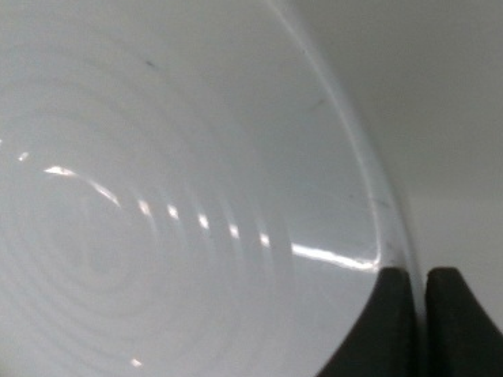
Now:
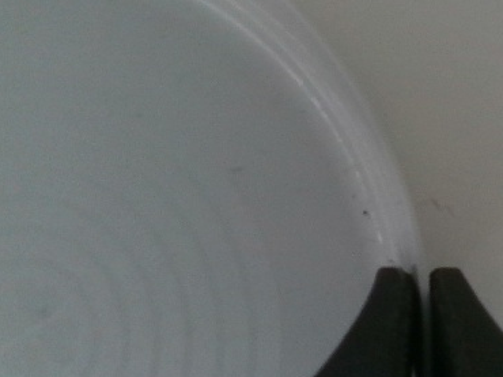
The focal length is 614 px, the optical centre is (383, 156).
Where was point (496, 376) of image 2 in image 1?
on the gripper
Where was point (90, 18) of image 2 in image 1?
out of view
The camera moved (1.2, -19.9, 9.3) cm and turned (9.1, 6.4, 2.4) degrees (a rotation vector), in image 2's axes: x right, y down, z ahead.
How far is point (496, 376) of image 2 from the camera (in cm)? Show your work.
In image 1: it moves with the camera, so can't triangulate
Estimated depth ≈ 8.0 cm
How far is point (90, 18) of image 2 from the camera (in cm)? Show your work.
In image 1: out of view, so can't triangulate
Estimated depth ≈ 13.9 cm
